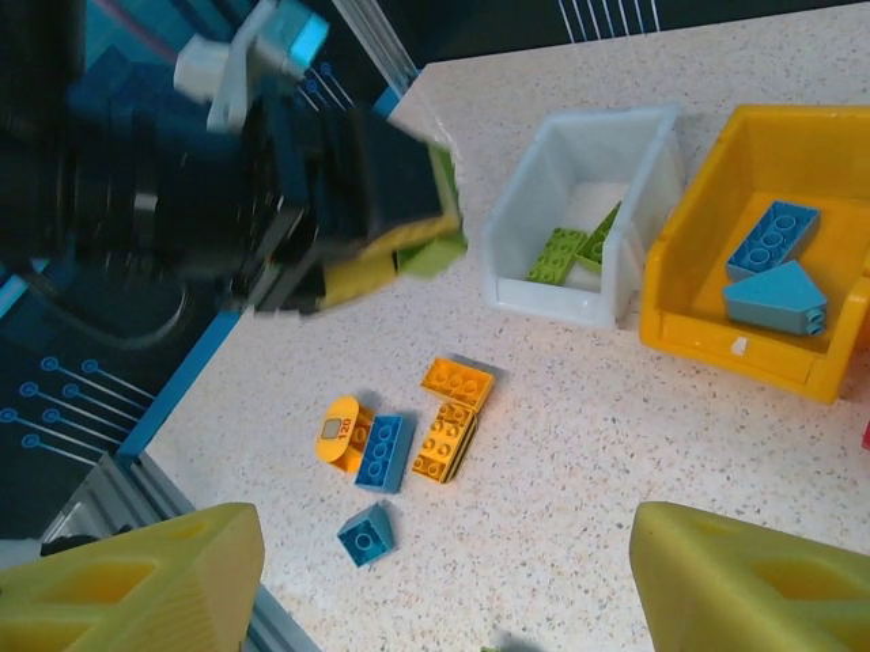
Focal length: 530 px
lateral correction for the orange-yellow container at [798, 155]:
Right.
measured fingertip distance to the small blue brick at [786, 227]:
40 centimeters.
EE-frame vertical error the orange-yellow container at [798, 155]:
2 centimeters up.
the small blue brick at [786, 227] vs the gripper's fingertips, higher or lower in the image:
Higher.
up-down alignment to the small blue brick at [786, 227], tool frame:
3 centimeters down.
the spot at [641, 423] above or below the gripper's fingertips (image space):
Above.
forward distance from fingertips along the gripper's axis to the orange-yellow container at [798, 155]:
32 centimeters.
